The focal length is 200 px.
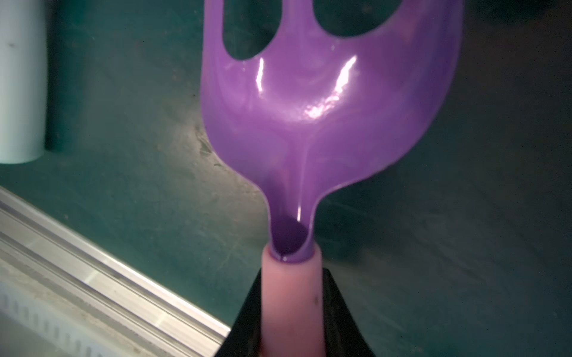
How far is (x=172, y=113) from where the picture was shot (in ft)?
0.34

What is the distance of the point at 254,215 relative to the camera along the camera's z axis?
112 millimetres

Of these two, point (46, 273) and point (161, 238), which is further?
point (46, 273)

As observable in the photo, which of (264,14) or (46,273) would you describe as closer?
(264,14)

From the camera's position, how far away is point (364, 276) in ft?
0.36

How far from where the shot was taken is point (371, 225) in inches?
4.03

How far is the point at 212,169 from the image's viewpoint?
10.9 centimetres

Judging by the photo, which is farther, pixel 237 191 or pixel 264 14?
pixel 237 191

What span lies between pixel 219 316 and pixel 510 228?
16.9cm

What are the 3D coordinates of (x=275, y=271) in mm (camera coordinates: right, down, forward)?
(-3, 30, 66)

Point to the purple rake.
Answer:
[325, 107]

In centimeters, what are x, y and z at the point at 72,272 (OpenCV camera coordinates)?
(-16.0, 7.0, 15.1)

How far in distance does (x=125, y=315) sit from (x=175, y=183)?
0.12 metres

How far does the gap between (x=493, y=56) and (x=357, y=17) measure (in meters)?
0.06

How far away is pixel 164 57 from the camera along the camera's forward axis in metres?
0.10

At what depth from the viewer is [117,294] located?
0.483ft

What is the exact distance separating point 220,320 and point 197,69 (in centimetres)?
14.6

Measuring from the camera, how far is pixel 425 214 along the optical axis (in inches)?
3.81
